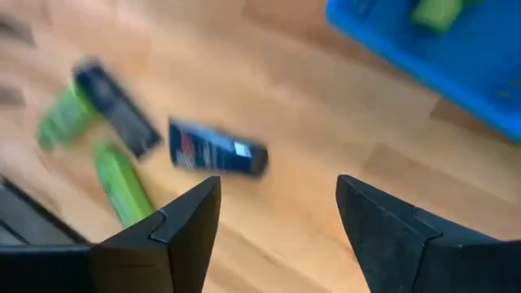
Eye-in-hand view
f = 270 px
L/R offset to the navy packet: Left by 48mm
